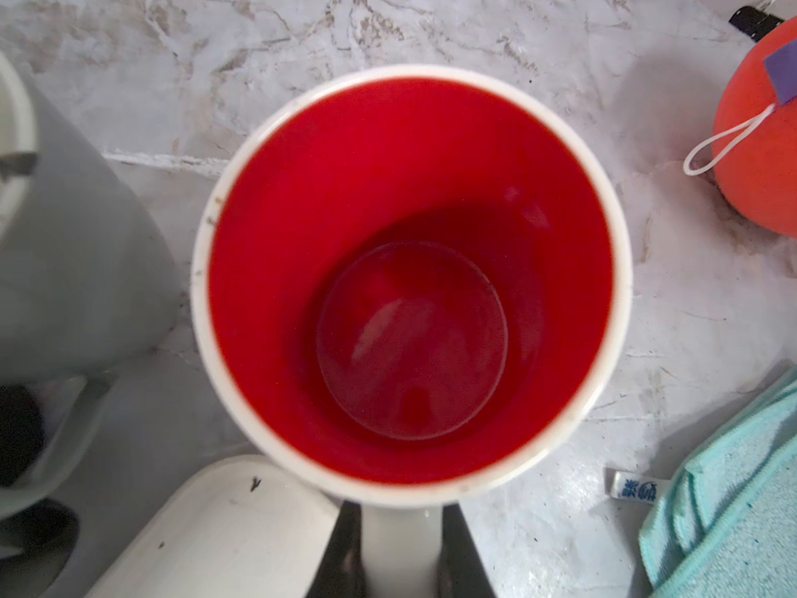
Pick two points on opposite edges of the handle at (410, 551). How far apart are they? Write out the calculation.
Actual size ≈ 1.5 cm
Edges: (361, 551), (440, 551)
Size in pixels = 440 − 361 = 79 px
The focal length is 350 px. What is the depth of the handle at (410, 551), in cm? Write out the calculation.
Depth = focal length × actual size / size in pixels = 350 × 1.5 / 79 = 6.6 cm
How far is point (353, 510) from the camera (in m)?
0.072
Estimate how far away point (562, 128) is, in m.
0.073
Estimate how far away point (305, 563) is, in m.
0.149
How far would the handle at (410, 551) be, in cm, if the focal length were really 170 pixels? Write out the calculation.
Depth = focal length × actual size / size in pixels = 170 × 1.5 / 79 = 3.2 cm
